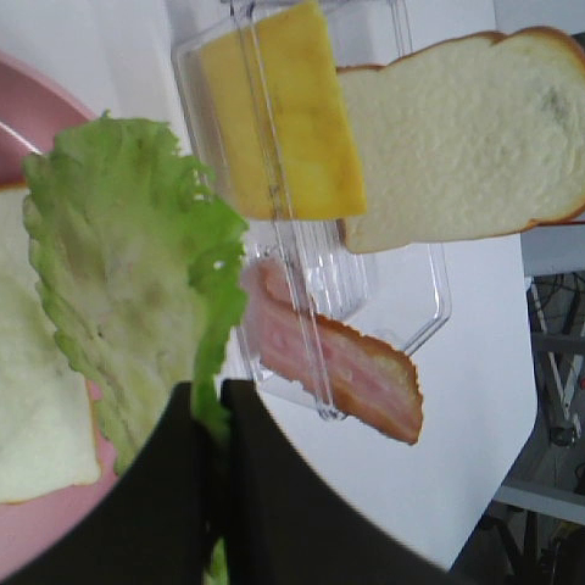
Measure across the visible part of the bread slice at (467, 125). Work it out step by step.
True span ≈ 9.9 cm
Edge pixels: (457, 39), (482, 237)
Span in the image = √((482 − 457)² + (237 − 39)²) = 200 px
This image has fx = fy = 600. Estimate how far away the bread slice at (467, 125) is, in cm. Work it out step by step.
Depth = focal length × true span ÷ span in the image = 600 × 9.9 ÷ 200 = 29.7 cm
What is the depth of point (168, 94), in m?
0.269
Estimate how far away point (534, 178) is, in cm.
29.1
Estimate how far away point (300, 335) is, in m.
0.268
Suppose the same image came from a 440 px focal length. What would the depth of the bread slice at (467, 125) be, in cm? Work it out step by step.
Depth = focal length × true span ÷ span in the image = 440 × 9.9 ÷ 200 = 21.8 cm
